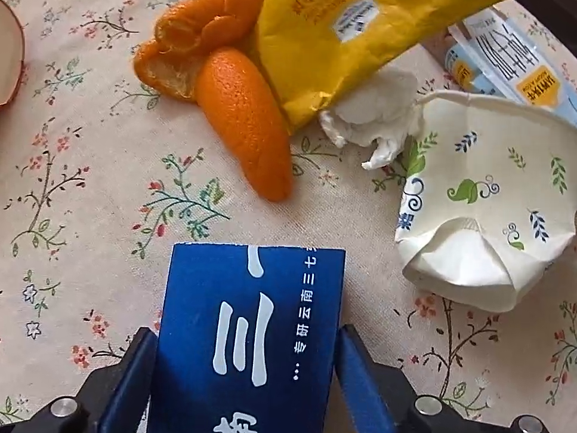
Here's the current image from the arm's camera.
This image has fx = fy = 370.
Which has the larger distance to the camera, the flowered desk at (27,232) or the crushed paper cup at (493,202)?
flowered desk
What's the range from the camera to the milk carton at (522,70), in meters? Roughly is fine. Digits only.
0.14
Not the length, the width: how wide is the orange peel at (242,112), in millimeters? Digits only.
30
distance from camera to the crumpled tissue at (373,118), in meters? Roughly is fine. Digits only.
0.14
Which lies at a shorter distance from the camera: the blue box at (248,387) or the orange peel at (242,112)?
blue box
